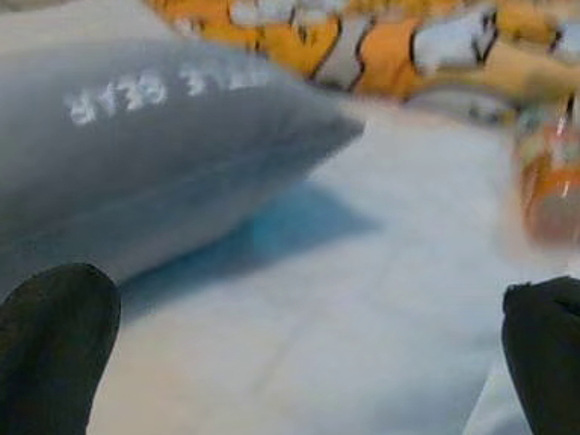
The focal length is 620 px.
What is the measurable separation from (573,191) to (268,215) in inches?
9.03

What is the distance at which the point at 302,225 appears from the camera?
510 millimetres

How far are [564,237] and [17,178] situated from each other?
368 mm

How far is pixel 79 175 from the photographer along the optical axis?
362 mm

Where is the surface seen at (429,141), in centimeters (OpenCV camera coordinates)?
(13.3, -7.2, 61.0)

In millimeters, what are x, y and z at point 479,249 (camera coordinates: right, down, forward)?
(140, 25, 470)

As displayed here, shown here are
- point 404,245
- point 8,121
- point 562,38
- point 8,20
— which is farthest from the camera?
point 8,20

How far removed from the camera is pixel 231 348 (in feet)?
1.34

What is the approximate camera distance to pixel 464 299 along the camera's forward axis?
43.5 centimetres

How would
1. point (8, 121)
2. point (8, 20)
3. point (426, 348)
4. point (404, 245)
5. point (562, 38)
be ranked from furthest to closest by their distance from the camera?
point (8, 20) > point (562, 38) > point (404, 245) > point (426, 348) > point (8, 121)

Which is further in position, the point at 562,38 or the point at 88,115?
the point at 562,38

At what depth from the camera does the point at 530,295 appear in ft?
0.31

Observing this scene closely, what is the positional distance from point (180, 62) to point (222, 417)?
0.23 meters

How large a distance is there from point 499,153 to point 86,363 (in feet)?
1.77

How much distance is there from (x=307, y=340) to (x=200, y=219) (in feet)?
0.35

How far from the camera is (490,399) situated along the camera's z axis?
390 mm

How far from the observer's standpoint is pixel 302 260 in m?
0.47

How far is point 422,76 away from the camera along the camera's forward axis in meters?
0.65

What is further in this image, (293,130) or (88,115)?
(293,130)

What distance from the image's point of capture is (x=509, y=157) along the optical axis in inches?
22.35

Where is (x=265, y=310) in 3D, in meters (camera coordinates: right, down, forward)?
(-0.018, 0.065, 0.434)

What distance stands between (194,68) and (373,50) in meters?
0.31

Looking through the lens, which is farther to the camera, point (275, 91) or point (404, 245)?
point (404, 245)
